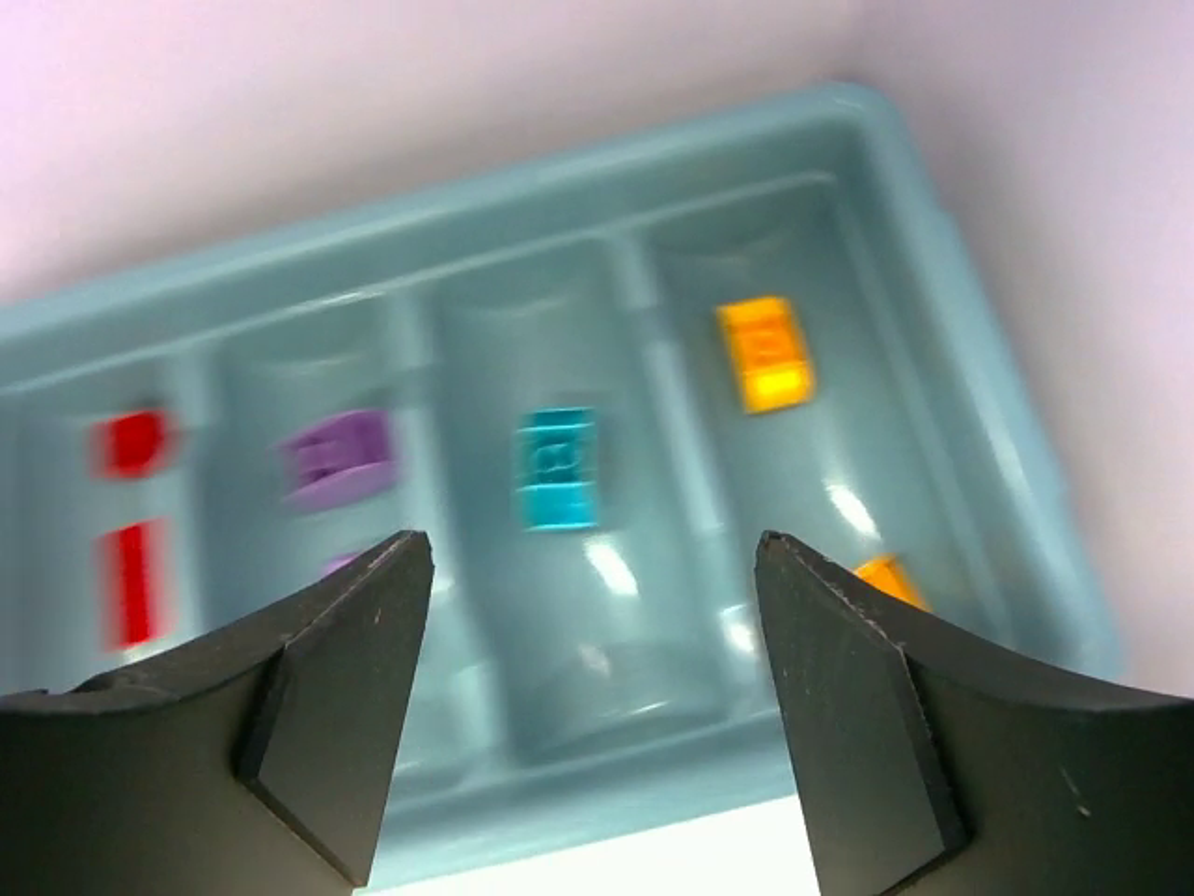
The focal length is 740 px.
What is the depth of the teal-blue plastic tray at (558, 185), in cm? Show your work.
Physical span ≈ 29.7 cm
Edge pixels: (431, 192), (604, 835)
Span in the image = √((604 - 431)² + (835 - 192)²) = 666 px
Distance = focal length × physical span / span in the image = 740 × 29.7 / 666 = 33.0 cm
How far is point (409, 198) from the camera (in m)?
0.363
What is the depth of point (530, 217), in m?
0.371
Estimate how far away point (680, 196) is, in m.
0.380
